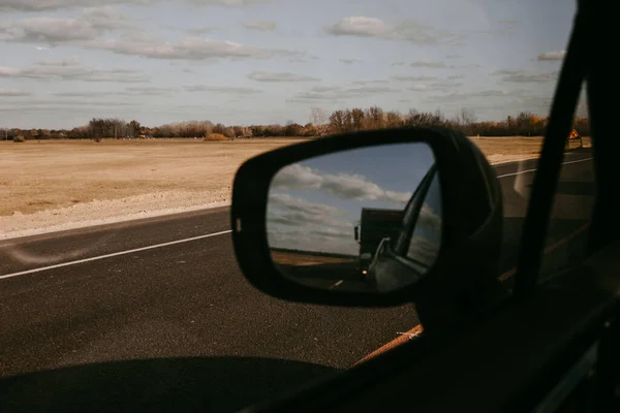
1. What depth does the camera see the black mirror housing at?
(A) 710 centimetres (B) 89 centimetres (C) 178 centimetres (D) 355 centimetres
B
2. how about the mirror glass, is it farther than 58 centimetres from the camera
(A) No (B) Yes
B
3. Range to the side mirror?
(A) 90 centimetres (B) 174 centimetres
A
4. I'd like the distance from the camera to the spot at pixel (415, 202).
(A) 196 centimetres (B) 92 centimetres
B
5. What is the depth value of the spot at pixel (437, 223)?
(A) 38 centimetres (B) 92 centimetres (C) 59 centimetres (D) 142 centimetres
B
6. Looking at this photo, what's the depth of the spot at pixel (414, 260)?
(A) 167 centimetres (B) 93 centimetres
B
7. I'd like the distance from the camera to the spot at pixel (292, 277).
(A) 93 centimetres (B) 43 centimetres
A
